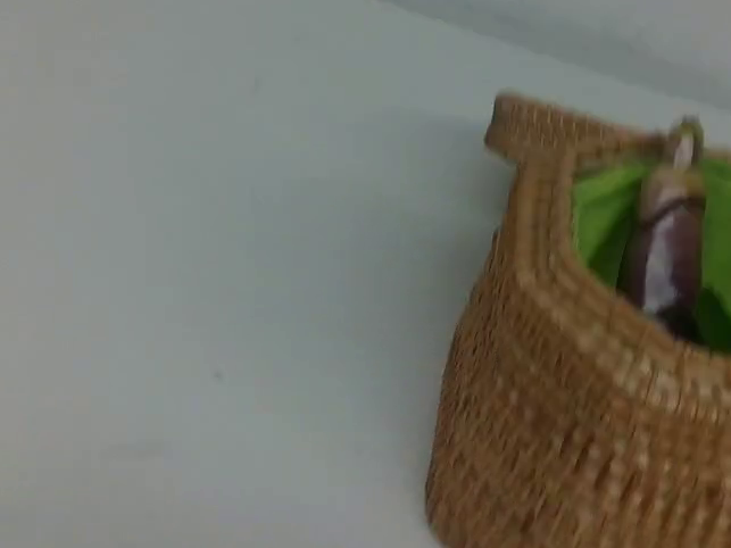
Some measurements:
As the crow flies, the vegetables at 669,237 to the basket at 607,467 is 130 millimetres.
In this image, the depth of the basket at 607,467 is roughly 292 millimetres.
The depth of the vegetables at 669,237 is 391 millimetres.
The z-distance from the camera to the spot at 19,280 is 459 millimetres.
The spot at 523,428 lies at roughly 311 millimetres from the camera.
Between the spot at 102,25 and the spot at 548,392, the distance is 477 millimetres.
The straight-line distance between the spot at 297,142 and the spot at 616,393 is 370 millimetres.
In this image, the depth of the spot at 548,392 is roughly 302 millimetres.
